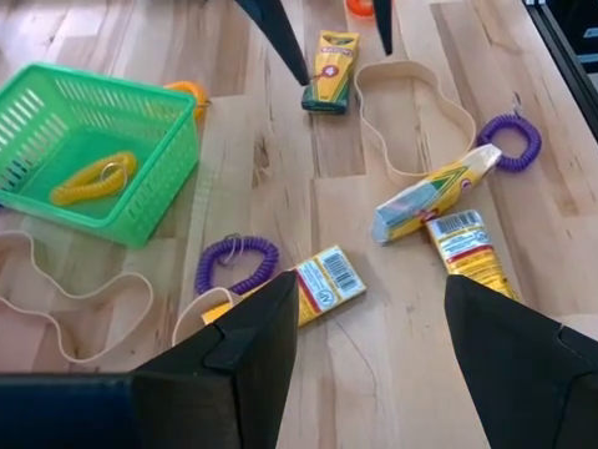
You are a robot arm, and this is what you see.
The picture puts the spot at <219, 241> at a depth of 0.288 m.
The picture puts the spot at <128, 21> at a depth of 0.457 m.
The picture puts the spot at <287, 358> at a depth of 0.088 m.
The picture puts the spot at <451, 192> at a depth of 0.253 m.
The picture puts the spot at <87, 125> at a depth of 0.364 m.
The picture puts the spot at <551, 402> at a depth of 0.059 m.
From where the picture was taken, the spot at <329, 53> is about 0.355 m away.
